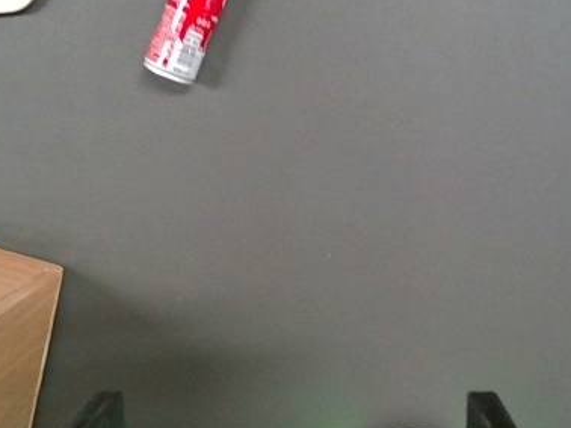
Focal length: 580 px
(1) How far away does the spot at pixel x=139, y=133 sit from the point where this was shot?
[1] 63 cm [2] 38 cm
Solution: [1]
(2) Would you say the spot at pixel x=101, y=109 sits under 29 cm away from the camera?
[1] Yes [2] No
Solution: [2]
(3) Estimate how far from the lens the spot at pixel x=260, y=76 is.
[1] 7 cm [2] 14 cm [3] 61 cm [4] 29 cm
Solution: [3]
